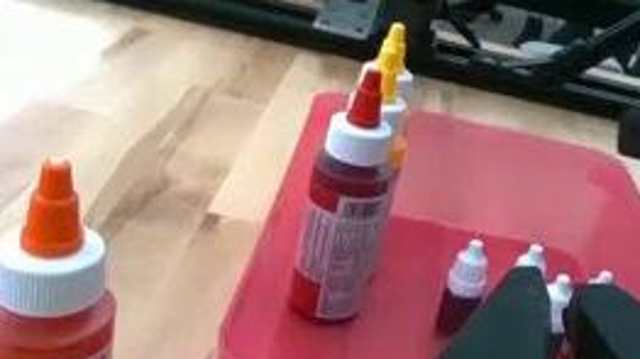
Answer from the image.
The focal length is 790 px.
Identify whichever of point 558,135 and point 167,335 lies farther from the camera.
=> Point 558,135
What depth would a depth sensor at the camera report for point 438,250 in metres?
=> 0.473 m
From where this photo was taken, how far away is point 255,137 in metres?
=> 0.570 m
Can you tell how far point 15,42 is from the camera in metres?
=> 0.631 m
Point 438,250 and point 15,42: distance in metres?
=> 0.356 m
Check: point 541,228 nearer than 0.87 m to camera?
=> Yes
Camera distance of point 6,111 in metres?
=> 0.537 m
